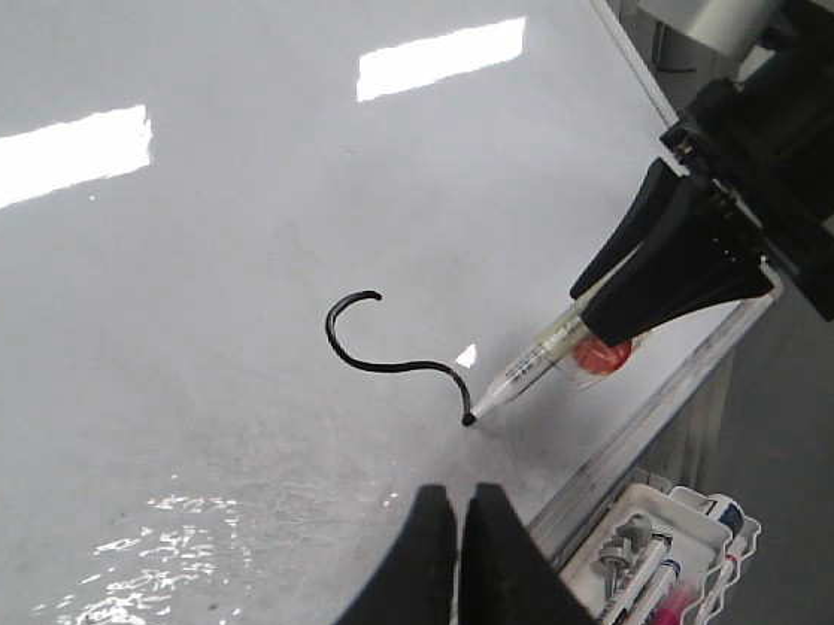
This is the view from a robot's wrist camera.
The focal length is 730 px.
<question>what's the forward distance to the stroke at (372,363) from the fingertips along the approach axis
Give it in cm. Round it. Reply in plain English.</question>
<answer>Along the gripper's pointing direction, the stroke at (372,363) lies ahead of the fingertips by 21 centimeters.</answer>
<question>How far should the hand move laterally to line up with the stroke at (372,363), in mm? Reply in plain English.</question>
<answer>The sideways correction needed to align the end effector with the stroke at (372,363) is 36 millimeters to the left.</answer>
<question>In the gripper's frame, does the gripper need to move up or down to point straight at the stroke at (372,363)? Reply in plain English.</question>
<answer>In the gripper frame, the vertical direction toward the stroke at (372,363) is down.</answer>
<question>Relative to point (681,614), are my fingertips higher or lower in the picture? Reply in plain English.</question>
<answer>In the picture, the fingertips appear higher than point (681,614).</answer>
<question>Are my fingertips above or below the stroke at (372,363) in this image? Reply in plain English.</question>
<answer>In the image, the fingertips are below the stroke at (372,363).</answer>
